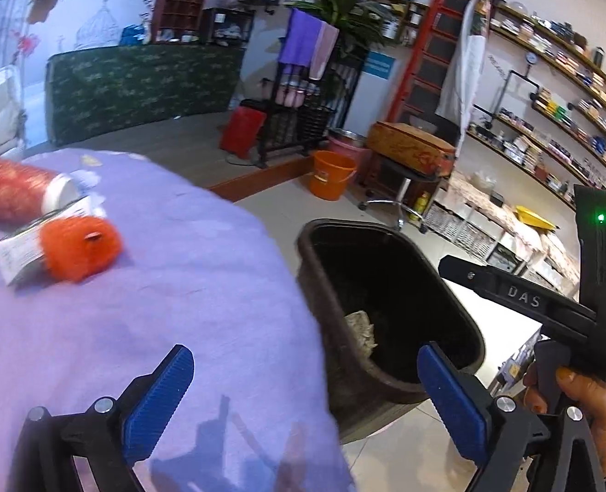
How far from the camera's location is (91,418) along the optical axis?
0.166 feet

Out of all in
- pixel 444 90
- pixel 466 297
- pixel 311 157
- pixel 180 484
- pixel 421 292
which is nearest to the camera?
pixel 180 484

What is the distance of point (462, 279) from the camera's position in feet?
0.60

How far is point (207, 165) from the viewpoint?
1.57m

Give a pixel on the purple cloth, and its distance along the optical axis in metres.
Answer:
[176, 307], 0.198 metres

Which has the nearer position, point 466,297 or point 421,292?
point 421,292

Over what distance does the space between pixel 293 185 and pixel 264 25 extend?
75.78 inches

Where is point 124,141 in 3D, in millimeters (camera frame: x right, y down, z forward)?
(-1279, -777, 1650)

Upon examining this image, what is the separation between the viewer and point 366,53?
1924mm

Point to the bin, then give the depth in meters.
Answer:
(379, 386), 0.229 meters

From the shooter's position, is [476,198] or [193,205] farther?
[476,198]

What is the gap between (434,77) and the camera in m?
1.61

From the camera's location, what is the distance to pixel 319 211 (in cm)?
171.8

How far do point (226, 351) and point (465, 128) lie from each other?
205.8cm

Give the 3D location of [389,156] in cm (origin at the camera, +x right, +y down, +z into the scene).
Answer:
(51.9, -54.8, 159.9)

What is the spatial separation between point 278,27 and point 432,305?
2911 mm

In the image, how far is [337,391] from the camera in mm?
277

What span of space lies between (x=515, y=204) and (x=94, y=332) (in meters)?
2.41

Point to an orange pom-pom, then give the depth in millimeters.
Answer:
(80, 248), 175 millimeters

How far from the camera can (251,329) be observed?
204 millimetres
